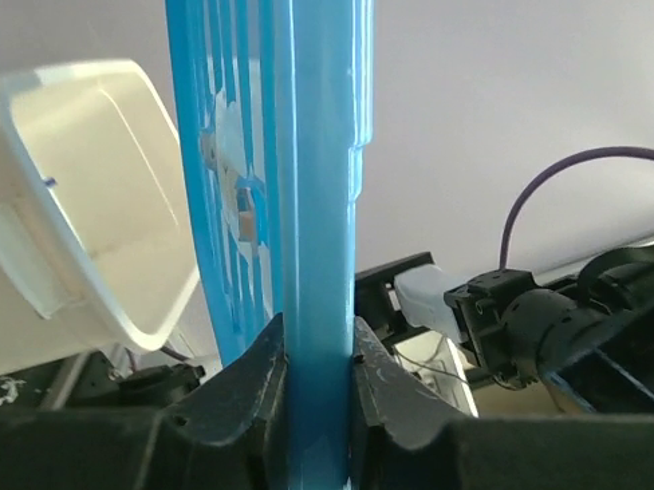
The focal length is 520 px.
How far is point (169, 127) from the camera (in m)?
0.641
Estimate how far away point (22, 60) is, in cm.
65.6
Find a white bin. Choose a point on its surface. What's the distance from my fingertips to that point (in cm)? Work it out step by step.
Where the fingertips would meet: pixel (318, 324), depth ~ 14.9 cm
White bin: pixel (44, 251), depth ~ 36.6 cm
Ahead = object depth - fingertip depth = 36.6 - 14.9 = 21.7 cm
Right of the fingertips ~ -19.5 cm
Down from the fingertips ~ -2.3 cm
Distance = sqrt(ahead**2 + right**2 + down**2) = sqrt(21.7**2 + (-19.5)**2 + (-2.3)**2) = 29.3 cm
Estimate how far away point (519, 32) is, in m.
0.684
